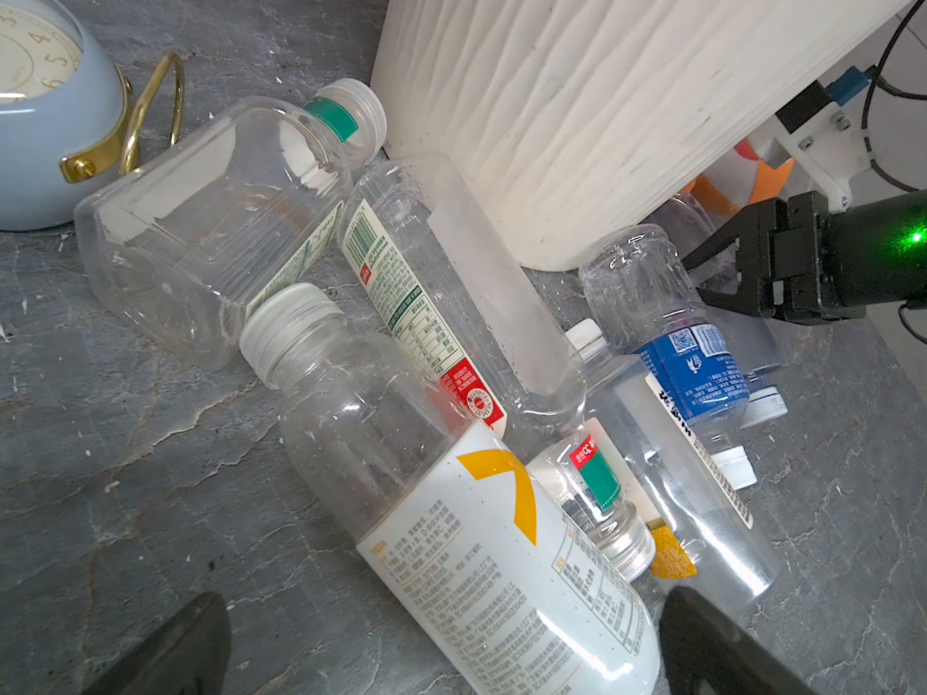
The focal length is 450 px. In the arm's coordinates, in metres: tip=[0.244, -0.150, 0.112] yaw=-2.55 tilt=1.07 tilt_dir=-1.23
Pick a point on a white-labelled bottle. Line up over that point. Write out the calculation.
White-labelled bottle: pixel (517, 596)
Spot straight below the gripper: (334, 642)
Offset right in the image: about 0.043 m
Offset up in the image: about 0.010 m
Image right, in the arm's axes = (cos(yaw), sin(yaw)) = (cos(-2.55), sin(-2.55)) = (-0.830, -0.558)
Image up, in the arm's axes = (-sin(yaw), cos(yaw)) = (0.558, -0.830)
Move = offset right * image right + offset up * image up = 0.043 * (-0.830, -0.558) + 0.010 * (0.558, -0.830) = (-0.030, -0.032) m
Goal = tip + move = (0.244, -0.150) + (-0.030, -0.032) = (0.214, -0.182) m
Distance to move = sqrt((-0.030)^2 + (-0.032)^2) = 0.044 m
Lined up before the move (within 0.02 m)? 0.044 >= 0.02, so no
